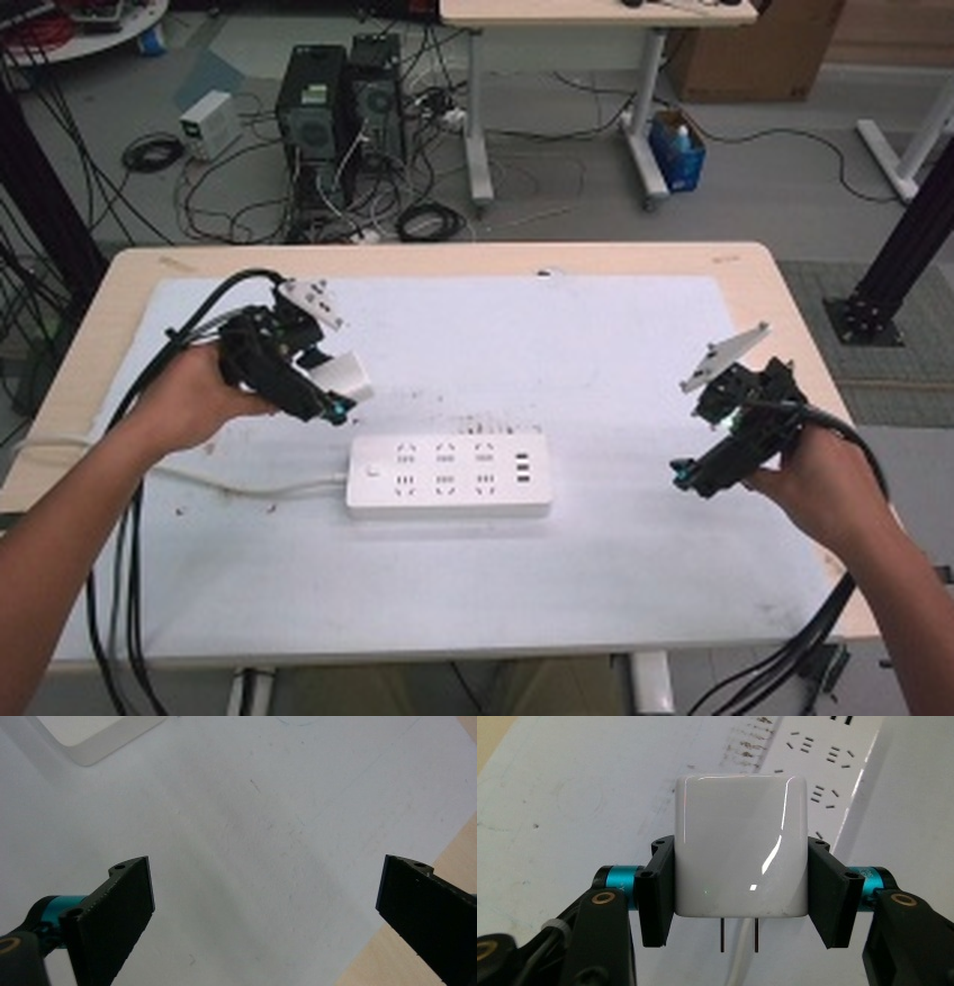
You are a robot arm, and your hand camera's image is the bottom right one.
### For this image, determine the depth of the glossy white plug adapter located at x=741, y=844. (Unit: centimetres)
7.5 centimetres or so.

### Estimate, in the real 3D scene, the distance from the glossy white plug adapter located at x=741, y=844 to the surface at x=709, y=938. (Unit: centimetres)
About 17.2 centimetres apart.

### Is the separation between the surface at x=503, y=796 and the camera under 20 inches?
yes

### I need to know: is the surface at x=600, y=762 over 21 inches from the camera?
no

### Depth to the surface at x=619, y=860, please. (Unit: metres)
The depth is 0.244 metres.

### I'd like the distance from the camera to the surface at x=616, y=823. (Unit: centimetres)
25.1 centimetres.

